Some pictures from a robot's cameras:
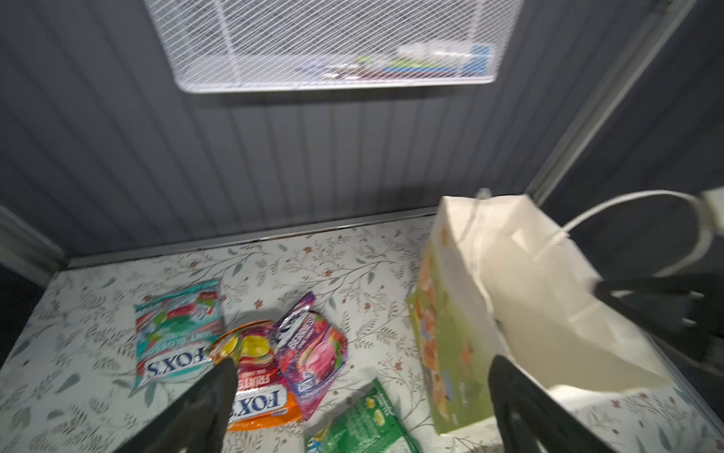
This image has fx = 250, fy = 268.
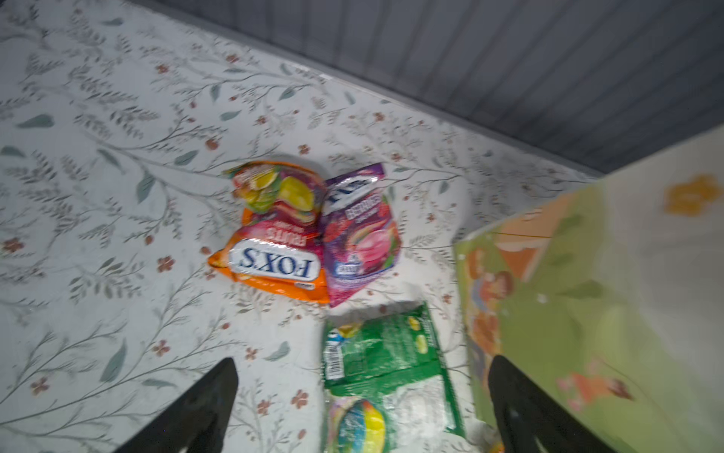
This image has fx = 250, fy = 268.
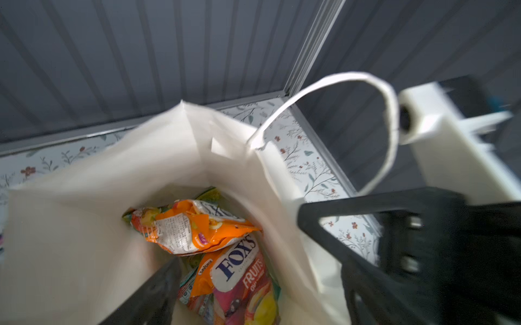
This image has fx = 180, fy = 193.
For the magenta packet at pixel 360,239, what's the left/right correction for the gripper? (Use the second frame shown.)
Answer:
Relative to the jaws, the side-to-side position of the magenta packet at pixel 360,239 is 0.001 meters to the right.
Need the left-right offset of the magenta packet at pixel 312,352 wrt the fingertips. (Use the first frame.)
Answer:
For the fingers to line up with the magenta packet at pixel 312,352, the hand should shift 0.074 meters to the left.
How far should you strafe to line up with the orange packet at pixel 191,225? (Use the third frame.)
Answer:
The side-to-side move that centers the gripper on the orange packet at pixel 191,225 is 0.076 meters to the left.
